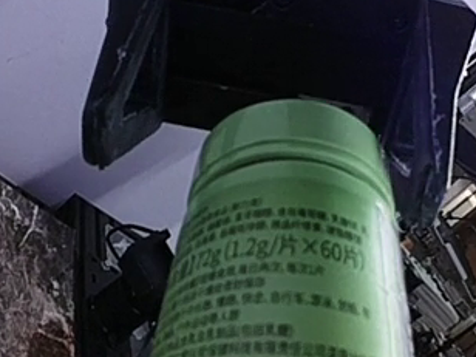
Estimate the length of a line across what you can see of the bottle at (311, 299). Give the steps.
True size ≈ 4.3 cm
Opposite edges: (166, 299), (404, 299)
Apparent size = 404 - 166 = 238 px
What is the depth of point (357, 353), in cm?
7.3
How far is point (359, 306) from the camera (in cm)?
8.0
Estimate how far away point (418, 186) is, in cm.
13.1
